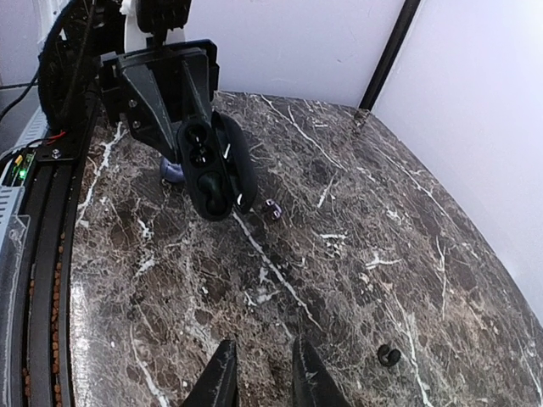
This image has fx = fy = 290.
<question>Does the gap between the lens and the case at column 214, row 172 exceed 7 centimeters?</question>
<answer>yes</answer>
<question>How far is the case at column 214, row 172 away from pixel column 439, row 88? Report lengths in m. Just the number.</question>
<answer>0.69</answer>
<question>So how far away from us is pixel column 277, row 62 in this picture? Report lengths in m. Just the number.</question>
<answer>0.67</answer>
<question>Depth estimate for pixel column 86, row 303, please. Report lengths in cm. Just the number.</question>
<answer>23</answer>
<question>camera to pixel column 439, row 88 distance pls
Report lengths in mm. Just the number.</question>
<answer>602</answer>
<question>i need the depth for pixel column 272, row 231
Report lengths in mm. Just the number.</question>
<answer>356</answer>
